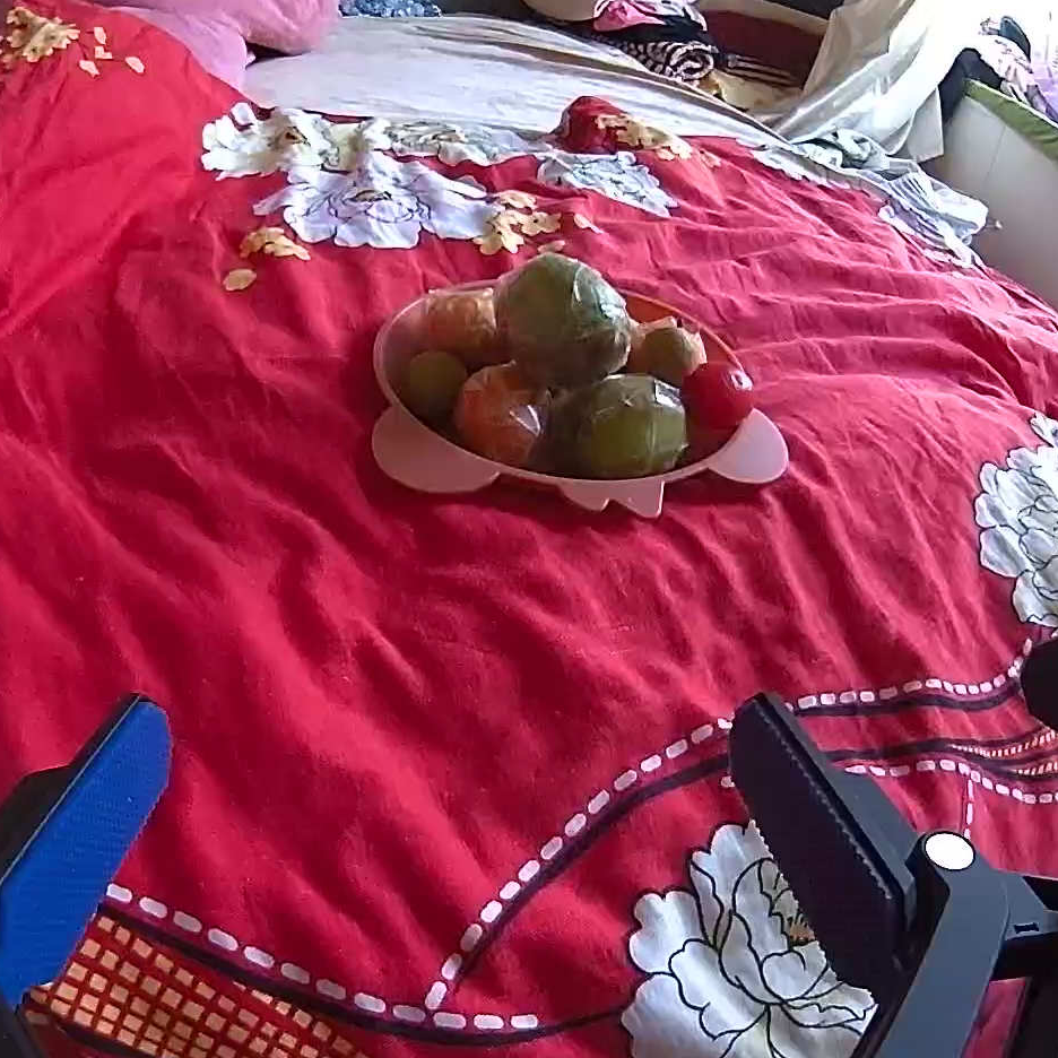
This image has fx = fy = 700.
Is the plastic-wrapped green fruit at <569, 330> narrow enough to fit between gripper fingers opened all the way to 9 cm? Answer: yes
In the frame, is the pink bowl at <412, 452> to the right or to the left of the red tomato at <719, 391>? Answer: left
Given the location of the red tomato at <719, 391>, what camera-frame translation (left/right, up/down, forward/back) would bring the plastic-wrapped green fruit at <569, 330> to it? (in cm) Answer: right 6.2 cm; down 1.6 cm; forward 1.9 cm
